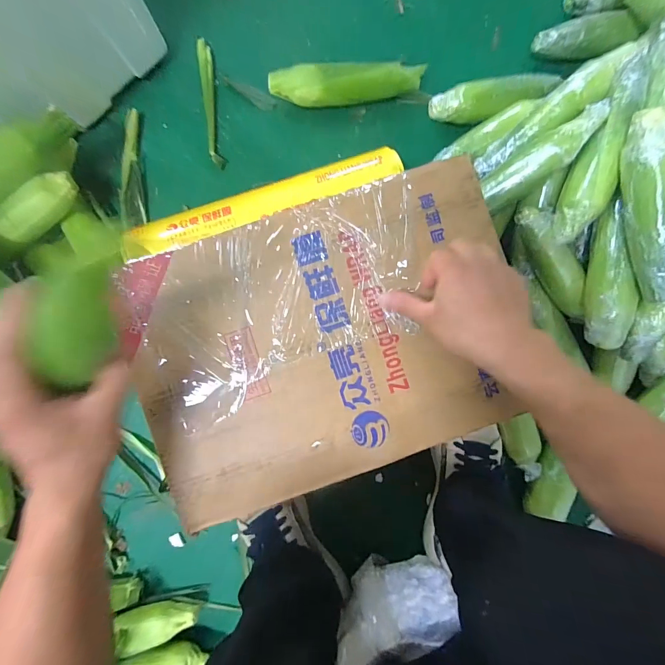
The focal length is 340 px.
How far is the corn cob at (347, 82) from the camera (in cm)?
54.1
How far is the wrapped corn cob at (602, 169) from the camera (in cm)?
43.9
